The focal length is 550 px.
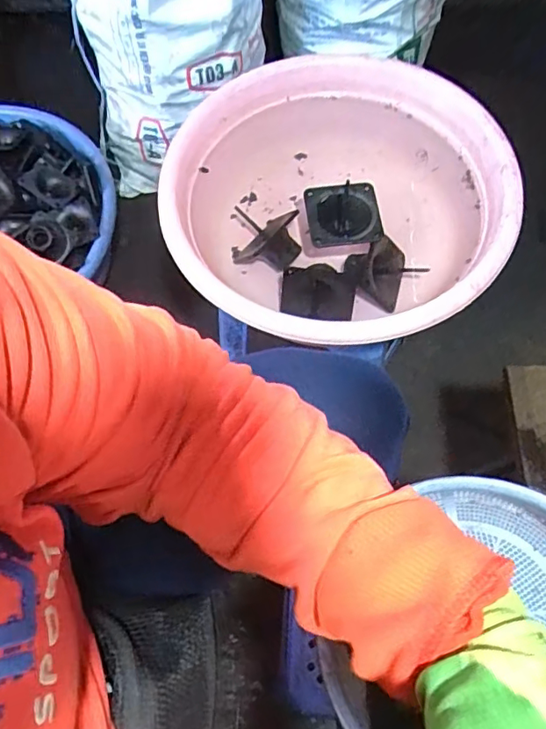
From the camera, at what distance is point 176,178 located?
0.705 metres

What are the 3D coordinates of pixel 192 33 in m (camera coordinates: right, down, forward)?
(-0.160, -0.660, 1.091)

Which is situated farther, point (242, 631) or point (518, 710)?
point (242, 631)

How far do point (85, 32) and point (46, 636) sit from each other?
137.0cm

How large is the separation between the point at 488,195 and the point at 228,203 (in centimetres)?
34.7

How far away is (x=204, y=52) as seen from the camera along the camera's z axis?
114.3 centimetres

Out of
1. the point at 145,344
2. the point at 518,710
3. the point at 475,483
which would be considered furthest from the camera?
the point at 475,483

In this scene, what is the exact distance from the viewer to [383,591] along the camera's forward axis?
0.730 ft

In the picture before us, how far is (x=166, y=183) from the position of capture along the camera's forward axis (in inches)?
27.03

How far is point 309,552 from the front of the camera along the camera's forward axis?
24.7 centimetres

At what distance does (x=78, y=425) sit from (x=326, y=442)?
0.119m

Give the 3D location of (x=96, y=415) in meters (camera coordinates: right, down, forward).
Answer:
(-0.071, 0.021, 0.218)

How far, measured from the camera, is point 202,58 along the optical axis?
3.778ft

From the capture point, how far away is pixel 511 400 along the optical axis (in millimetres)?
697

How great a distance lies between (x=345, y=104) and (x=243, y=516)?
0.711 metres

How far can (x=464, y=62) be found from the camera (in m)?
1.535

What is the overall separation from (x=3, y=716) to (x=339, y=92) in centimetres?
81.1

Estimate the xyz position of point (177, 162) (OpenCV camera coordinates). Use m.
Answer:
(-0.124, -0.263, 0.712)

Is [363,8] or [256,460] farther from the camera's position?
[363,8]

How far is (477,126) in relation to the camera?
0.724 metres

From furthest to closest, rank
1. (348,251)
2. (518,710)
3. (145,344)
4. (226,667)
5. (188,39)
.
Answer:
(188,39)
(226,667)
(348,251)
(145,344)
(518,710)

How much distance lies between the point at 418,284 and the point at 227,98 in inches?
14.19

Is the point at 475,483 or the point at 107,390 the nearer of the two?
the point at 107,390
